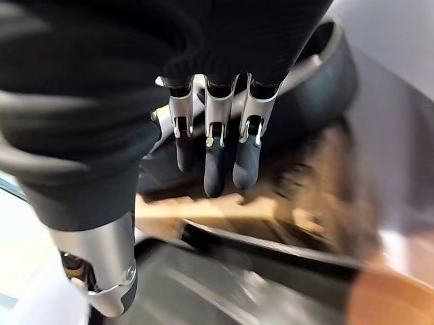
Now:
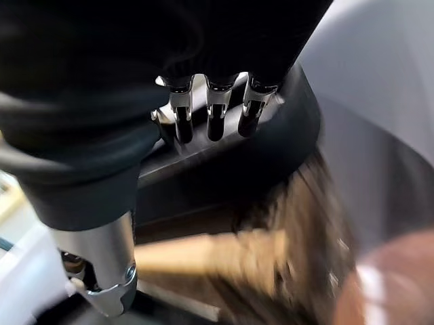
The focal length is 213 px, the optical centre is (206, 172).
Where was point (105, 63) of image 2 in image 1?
on the gripper
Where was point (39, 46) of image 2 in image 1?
on the gripper
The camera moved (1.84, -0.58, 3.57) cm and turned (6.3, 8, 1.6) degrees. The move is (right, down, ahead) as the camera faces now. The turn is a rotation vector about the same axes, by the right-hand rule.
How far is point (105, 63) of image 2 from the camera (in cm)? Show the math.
Match in image 1: it moves with the camera, so can't triangulate
Estimated depth ≈ 4.9 cm
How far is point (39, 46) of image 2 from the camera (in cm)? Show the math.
Match in image 1: it moves with the camera, so can't triangulate
Estimated depth ≈ 4.1 cm
